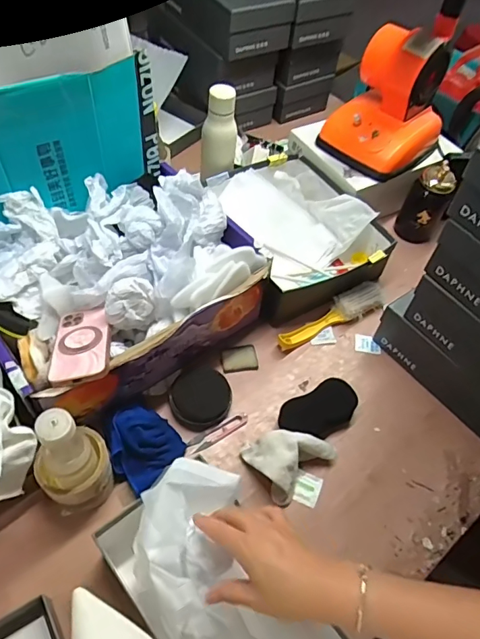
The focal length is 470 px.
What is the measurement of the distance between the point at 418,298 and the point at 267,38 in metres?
0.659

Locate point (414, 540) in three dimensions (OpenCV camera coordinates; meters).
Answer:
(0.235, 0.297, 0.632)

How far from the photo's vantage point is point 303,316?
82.7 centimetres

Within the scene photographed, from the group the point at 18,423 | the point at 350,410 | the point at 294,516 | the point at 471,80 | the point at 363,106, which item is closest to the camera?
the point at 18,423

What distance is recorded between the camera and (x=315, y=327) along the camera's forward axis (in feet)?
2.712

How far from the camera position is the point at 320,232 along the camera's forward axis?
35.07 inches

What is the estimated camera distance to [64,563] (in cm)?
59.6

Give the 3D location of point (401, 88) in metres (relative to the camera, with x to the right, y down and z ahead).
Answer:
(0.286, -0.409, 0.857)

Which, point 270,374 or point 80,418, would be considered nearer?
point 80,418

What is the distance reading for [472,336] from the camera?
0.639 meters

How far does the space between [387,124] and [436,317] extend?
1.387ft

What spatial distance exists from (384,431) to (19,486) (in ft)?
1.699

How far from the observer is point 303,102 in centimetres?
116.9

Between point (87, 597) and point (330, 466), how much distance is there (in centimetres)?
38.5

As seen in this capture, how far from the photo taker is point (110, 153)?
0.725 metres

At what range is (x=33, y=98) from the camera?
2.011ft

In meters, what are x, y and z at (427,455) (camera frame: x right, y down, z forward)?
(0.280, 0.203, 0.706)

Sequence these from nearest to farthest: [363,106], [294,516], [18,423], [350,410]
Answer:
[18,423]
[294,516]
[350,410]
[363,106]

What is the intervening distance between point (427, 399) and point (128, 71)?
26.15 inches

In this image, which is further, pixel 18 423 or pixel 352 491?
pixel 352 491

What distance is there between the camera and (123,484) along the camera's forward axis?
64.7 centimetres

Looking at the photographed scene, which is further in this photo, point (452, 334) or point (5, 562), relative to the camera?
point (452, 334)

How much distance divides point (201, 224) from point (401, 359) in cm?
39.1
